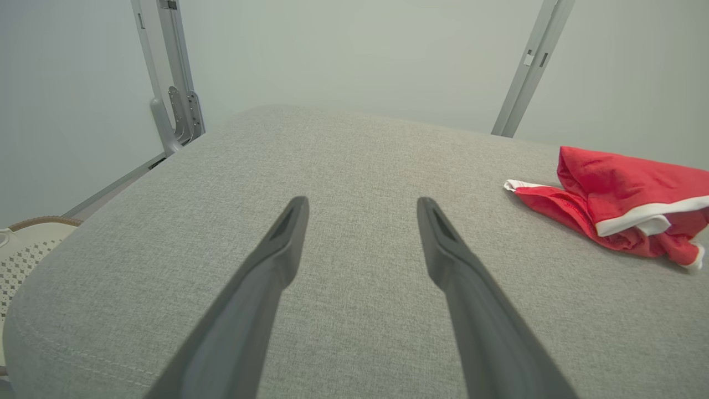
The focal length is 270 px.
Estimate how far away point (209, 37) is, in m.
0.712
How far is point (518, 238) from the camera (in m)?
0.264
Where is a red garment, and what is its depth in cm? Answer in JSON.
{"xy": [633, 201], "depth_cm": 24.3}
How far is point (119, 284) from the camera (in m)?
0.188
